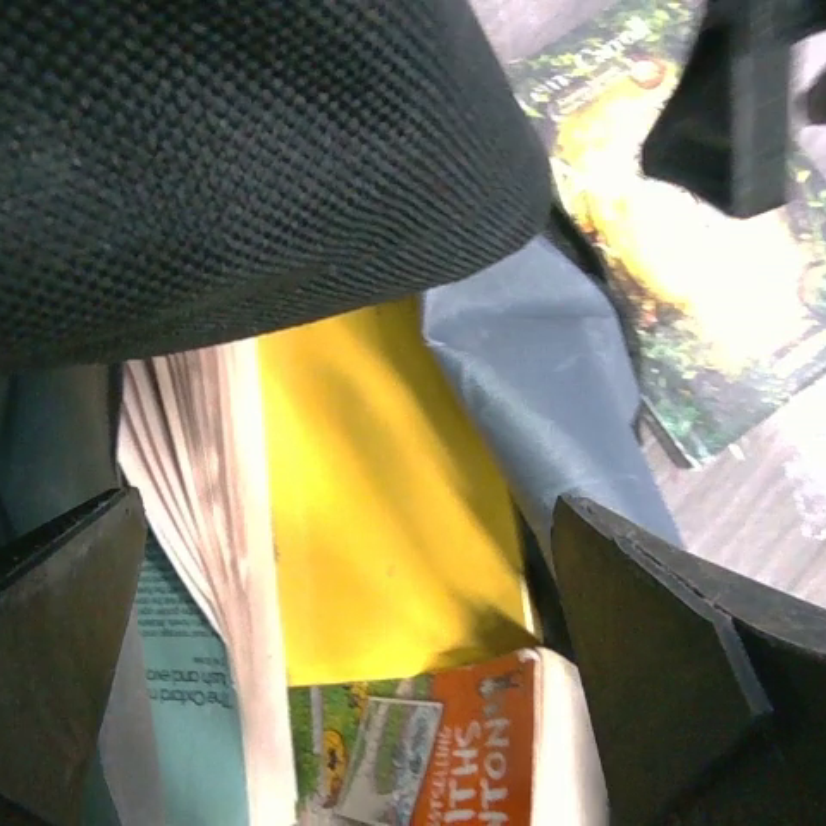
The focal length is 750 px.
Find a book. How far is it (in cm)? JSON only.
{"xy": [756, 296], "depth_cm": 36.8}
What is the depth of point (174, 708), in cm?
19.8
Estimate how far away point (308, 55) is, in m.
0.08
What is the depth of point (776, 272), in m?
0.37
